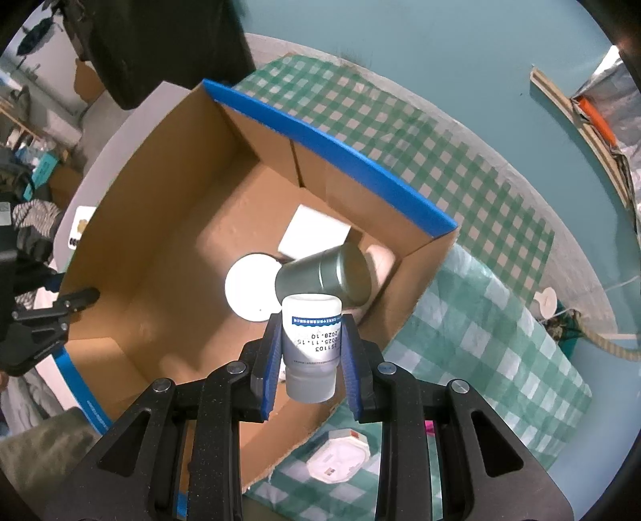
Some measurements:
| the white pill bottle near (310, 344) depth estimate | 10 centimeters |
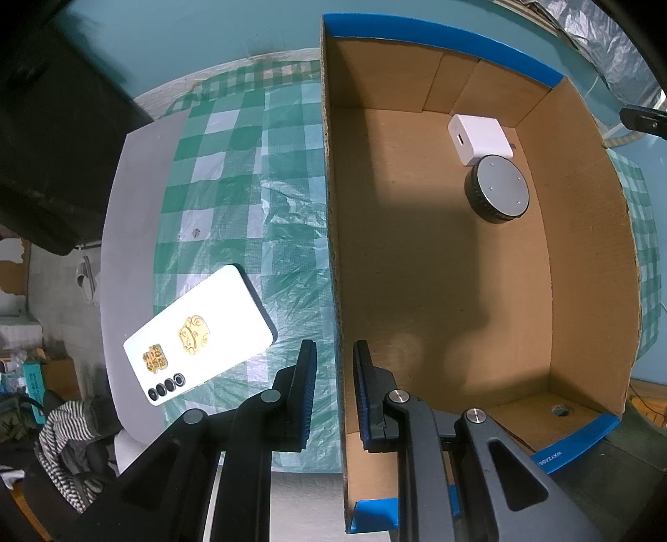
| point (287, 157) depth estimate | 21 centimeters |
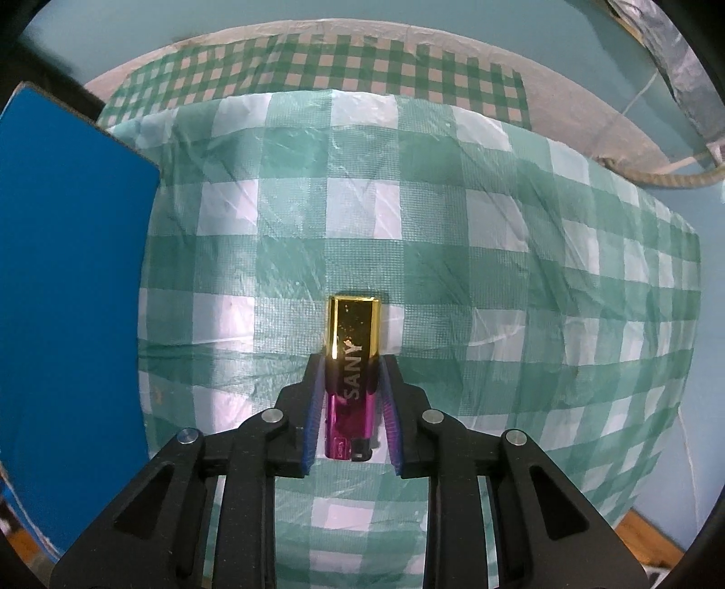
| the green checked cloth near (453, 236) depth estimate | 13 centimeters |
